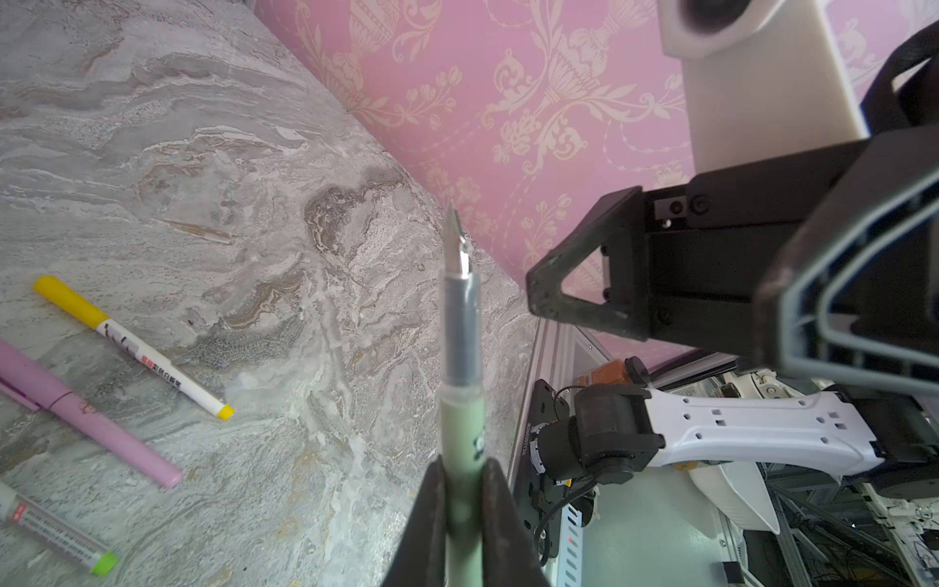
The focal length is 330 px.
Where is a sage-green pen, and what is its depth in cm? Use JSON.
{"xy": [461, 410], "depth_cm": 8.1}
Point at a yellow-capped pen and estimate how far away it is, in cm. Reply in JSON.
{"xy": [177, 377], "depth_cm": 23.4}
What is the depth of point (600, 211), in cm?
14.2
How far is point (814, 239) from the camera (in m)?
0.067
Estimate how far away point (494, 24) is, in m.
0.475
